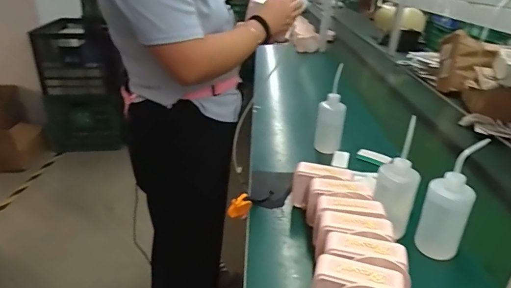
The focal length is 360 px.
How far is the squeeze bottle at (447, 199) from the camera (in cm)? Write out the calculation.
Edge pixels: (476, 142), (443, 261)
True span ≈ 22.8 cm
Span in the image = sqrt((476 - 443)^2 + (261 - 142)^2) = 123 px
Distance from the camera = focal length * true span / span in the image = 360 * 22.8 / 123 = 66.7 cm
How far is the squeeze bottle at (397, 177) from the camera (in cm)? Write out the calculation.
Edge pixels: (414, 115), (396, 239)
True span ≈ 24.5 cm
Span in the image = sqrt((414 - 396)^2 + (239 - 115)^2) = 125 px
Distance from the camera = focal length * true span / span in the image = 360 * 24.5 / 125 = 70.6 cm
